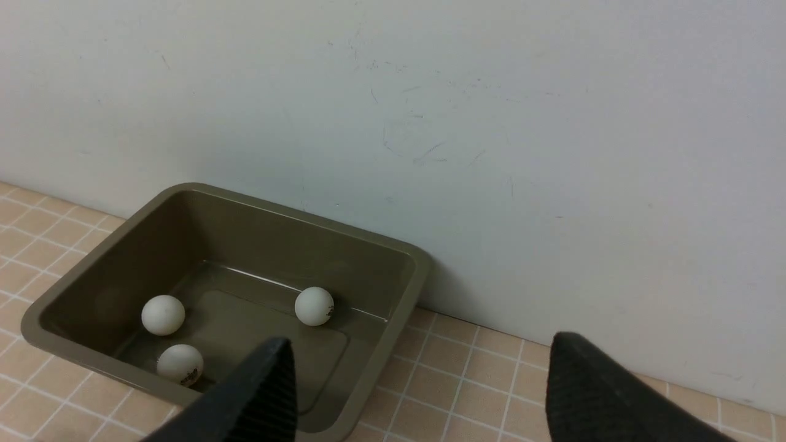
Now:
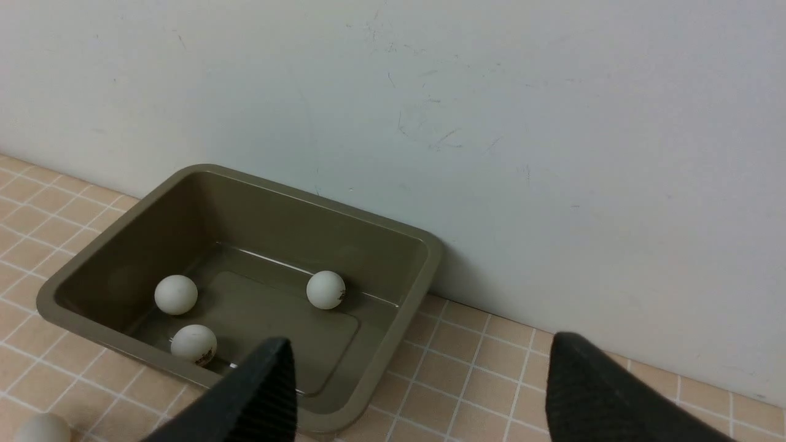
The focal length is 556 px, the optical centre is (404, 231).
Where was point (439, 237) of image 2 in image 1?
[426, 251]
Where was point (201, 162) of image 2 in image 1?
[187, 181]
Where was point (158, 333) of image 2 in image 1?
[145, 354]
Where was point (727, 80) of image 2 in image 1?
[702, 91]
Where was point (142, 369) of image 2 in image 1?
[130, 392]
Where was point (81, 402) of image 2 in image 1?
[68, 426]
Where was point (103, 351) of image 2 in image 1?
[89, 374]
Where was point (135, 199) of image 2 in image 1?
[121, 219]
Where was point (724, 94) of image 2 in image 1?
[699, 105]
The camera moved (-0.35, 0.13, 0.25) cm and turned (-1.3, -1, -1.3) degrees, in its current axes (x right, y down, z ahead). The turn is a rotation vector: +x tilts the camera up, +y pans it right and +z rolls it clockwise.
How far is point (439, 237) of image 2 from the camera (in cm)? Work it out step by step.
In image 1: (426, 251)
Lens distortion: small
Without the rotation = (426, 251) rotated by (1.3, 1, 1.3) degrees = (435, 239)
Parallax in x = 435 - 439 = -4 px, too small to triangulate
Depth: about 55.9 cm
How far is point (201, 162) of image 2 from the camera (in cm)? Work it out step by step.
In image 1: (187, 181)
Lens distortion: small
Without the rotation = (187, 181) rotated by (1.3, 1, 1.3) degrees = (199, 164)
Parallax in x = 199 - 201 = -2 px, too small to triangulate
Depth: about 62.0 cm
